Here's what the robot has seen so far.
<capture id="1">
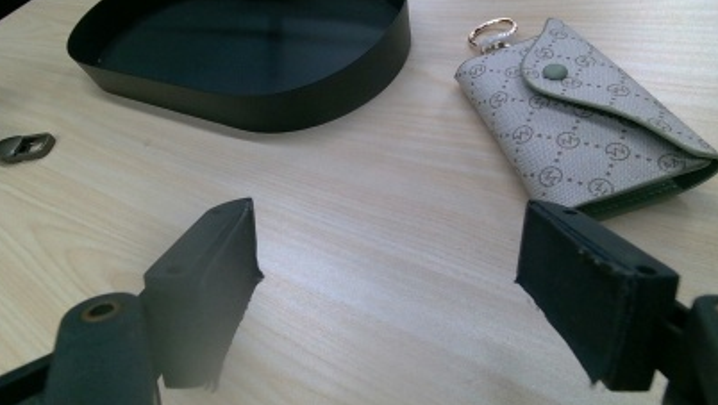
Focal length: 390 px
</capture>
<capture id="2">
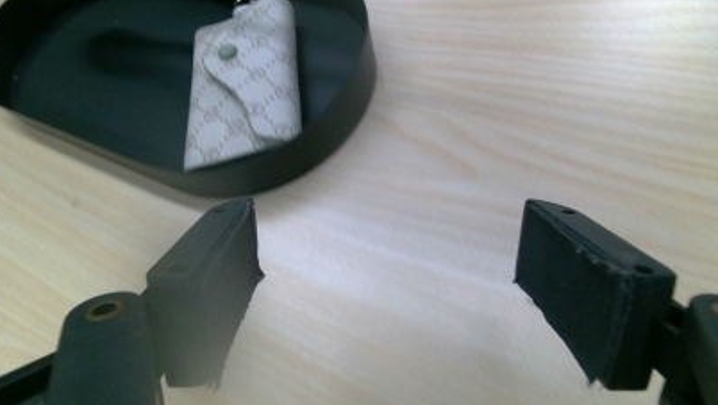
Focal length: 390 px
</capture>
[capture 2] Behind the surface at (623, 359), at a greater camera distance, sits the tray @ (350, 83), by 0.12 metres.
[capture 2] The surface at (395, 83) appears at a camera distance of 0.21 metres.
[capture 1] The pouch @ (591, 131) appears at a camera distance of 0.16 metres.
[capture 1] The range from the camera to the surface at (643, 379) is 0.07 metres.
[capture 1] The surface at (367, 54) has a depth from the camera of 0.21 metres.
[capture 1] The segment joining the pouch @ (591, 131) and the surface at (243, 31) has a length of 0.27 metres.
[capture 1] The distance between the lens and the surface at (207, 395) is 0.15 metres.
